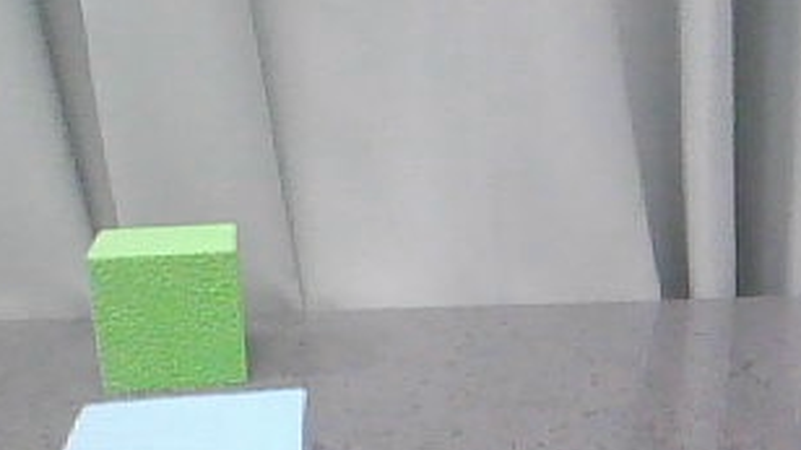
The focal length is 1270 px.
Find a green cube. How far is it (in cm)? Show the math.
Location: (167, 300)
Endpoints: (95, 313), (243, 302)
Apparent size = √((243 - 95)² + (313 - 302)²) = 148 px
Physical size ≈ 6.1 cm
Depth = focal length × physical size / apparent size = 1270 × 6.1 / 148 = 52.3 cm
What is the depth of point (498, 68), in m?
0.667
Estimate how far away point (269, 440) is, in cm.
32.6
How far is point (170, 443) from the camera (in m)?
0.325
